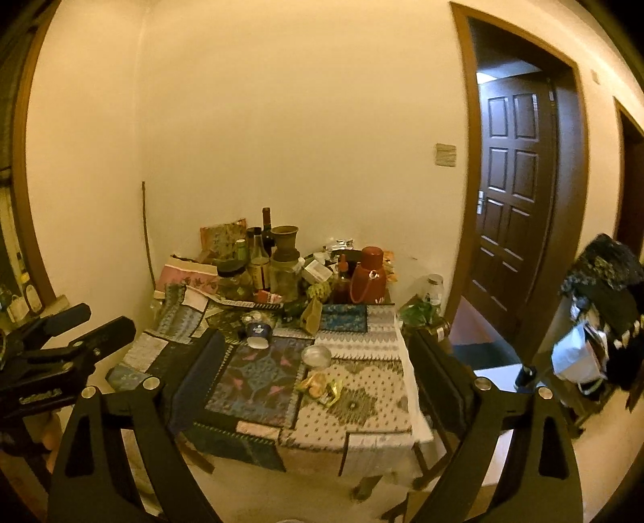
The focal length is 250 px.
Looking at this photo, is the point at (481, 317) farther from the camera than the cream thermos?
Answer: I can't see the cream thermos here.
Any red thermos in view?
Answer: yes
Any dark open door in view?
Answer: yes
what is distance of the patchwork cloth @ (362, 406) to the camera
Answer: 43.5 centimeters, roughly.
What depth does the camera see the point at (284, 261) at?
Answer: 75.7 centimeters.
